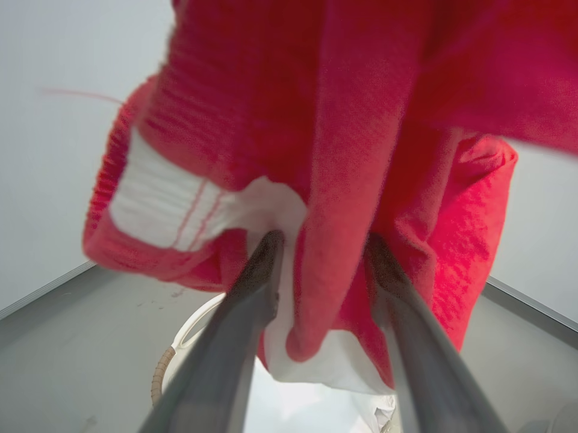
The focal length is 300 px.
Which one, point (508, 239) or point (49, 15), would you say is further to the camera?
point (508, 239)

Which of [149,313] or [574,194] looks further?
[149,313]

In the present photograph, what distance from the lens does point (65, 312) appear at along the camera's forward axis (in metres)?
0.578

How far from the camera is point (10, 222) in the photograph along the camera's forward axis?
17.34 inches

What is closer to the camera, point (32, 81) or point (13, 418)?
point (32, 81)

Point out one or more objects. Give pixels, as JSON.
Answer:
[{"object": "clothing", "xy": [342, 180]}]

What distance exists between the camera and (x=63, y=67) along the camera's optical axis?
39.6cm

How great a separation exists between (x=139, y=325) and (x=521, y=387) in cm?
71.9

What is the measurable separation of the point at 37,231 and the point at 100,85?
24.6 cm

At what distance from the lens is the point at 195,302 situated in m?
0.606

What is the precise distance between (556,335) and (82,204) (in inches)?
37.04

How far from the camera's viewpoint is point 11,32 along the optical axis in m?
0.340

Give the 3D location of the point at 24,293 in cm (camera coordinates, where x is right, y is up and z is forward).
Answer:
(-44.3, -13.0, 51.1)

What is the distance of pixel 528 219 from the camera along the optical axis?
1.592 feet

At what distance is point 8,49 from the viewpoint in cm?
34.6

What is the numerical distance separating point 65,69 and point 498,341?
0.871 meters

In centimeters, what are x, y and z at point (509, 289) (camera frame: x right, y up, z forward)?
(45.6, -15.3, 57.2)

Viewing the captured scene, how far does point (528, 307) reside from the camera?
0.563 metres
